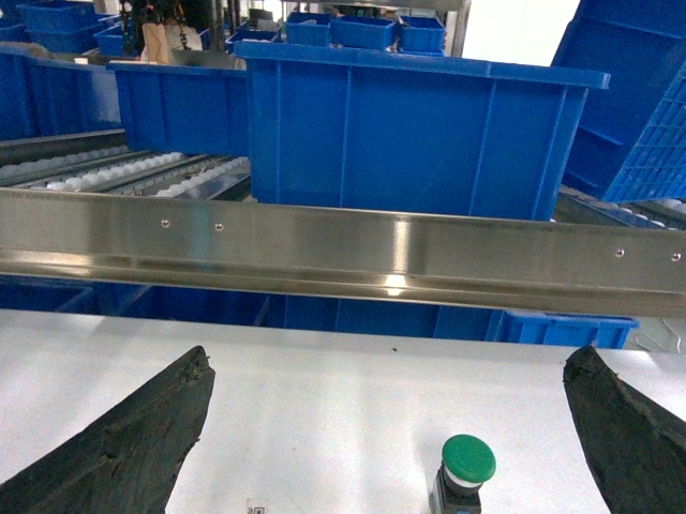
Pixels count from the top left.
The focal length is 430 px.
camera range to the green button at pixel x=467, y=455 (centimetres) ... 31
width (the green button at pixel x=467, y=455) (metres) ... 0.04
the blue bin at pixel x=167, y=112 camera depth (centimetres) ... 87
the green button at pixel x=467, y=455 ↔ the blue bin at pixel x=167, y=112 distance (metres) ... 0.85
